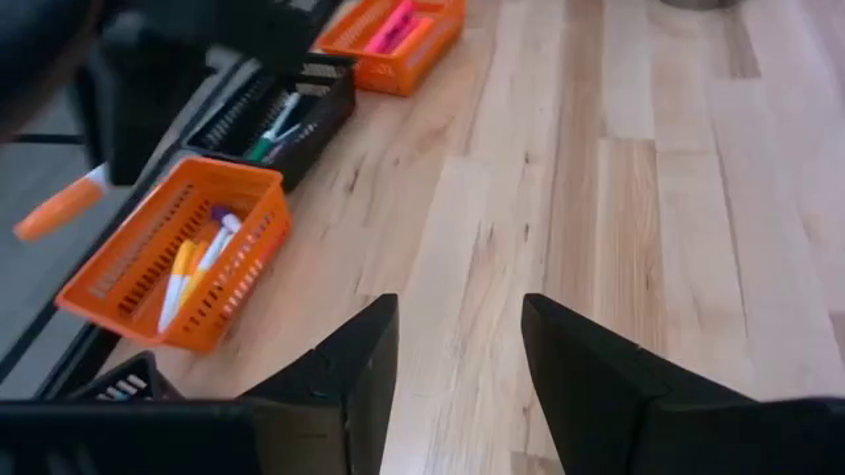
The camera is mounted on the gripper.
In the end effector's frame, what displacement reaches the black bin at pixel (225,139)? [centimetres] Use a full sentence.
The end effector reaches the black bin at pixel (225,139) with its fingertips after moving 21.2 cm to the left, 0.6 cm up and 33.8 cm forward.
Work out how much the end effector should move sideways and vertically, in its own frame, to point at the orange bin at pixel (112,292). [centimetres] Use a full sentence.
Aligning the claw with the orange bin at pixel (112,292) in the gripper's frame takes 25.8 cm to the left and 9.7 cm down.
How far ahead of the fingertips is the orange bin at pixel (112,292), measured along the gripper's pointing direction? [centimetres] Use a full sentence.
Projected onto the approach axis, the distance from the fingertips to the orange bin at pixel (112,292) comes to 20.4 cm.
